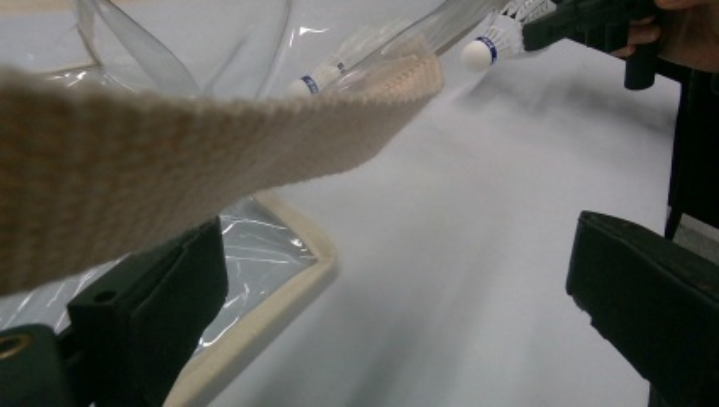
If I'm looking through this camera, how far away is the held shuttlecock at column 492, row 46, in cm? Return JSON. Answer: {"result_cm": 31.6}
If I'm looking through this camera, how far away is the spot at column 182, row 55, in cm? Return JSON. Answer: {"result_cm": 30.5}
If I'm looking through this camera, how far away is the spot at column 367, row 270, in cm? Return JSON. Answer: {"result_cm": 18.5}
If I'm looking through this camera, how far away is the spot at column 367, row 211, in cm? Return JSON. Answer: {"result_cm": 21.4}
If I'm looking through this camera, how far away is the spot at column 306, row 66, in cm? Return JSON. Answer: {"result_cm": 32.9}
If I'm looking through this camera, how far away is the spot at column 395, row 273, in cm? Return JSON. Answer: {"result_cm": 18.7}
